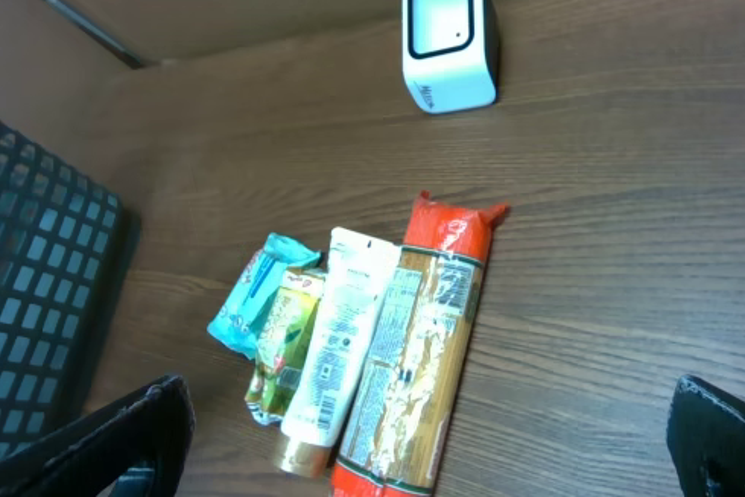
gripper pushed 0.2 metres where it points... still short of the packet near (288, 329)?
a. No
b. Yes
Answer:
b. Yes
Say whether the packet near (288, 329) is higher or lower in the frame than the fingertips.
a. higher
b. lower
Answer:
a. higher
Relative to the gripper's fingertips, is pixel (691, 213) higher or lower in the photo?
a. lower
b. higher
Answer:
b. higher
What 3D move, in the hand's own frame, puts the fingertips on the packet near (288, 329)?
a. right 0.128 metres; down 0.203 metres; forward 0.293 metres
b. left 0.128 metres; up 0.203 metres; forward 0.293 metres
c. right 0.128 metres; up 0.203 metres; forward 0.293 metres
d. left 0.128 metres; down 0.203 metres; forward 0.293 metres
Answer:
d. left 0.128 metres; down 0.203 metres; forward 0.293 metres
